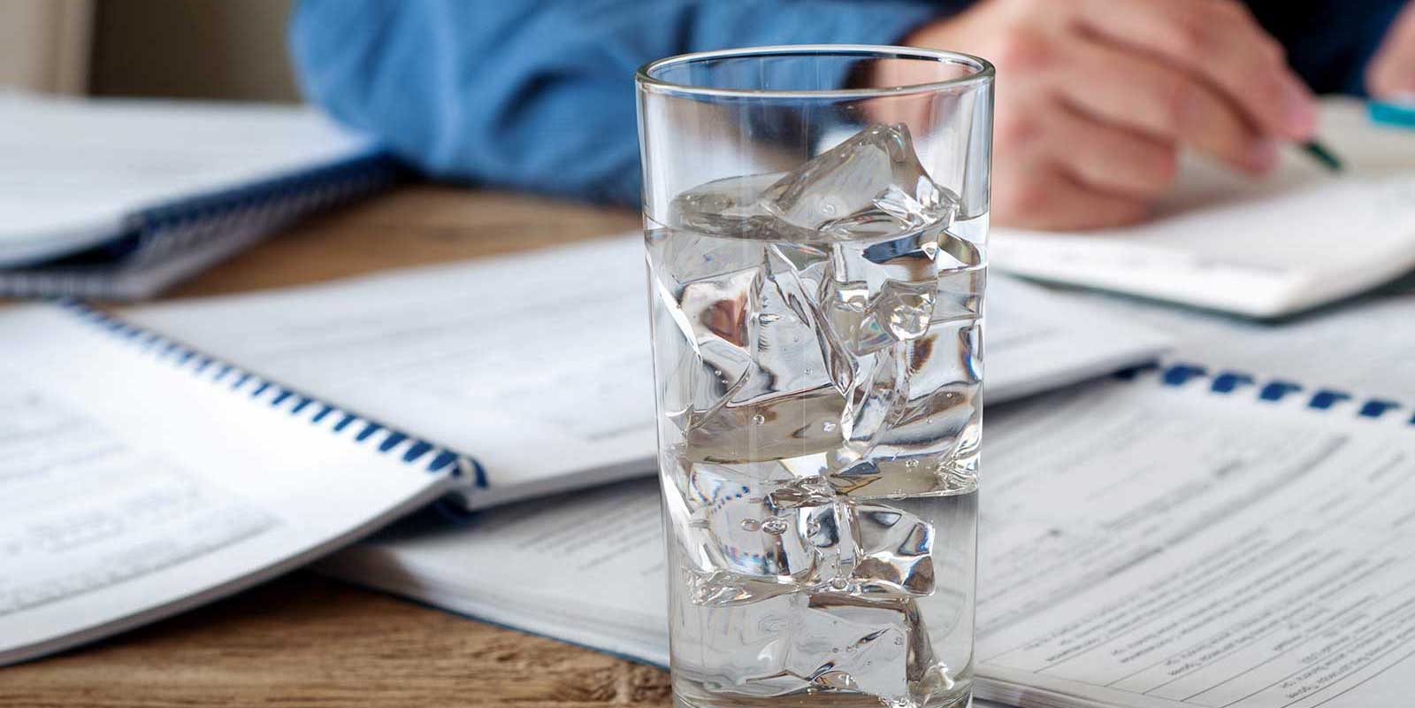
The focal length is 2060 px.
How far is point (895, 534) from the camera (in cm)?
39.6
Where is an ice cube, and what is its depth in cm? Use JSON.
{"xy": [860, 188], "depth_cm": 38.6}
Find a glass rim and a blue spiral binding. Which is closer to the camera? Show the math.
Glass rim: at (821, 50), depth ≈ 41.0 cm
Blue spiral binding: at (286, 396), depth ≈ 54.7 cm
Compare the depths: 41.0 < 54.7
Closer: glass rim
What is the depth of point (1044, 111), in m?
0.74
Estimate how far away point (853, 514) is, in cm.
39.4
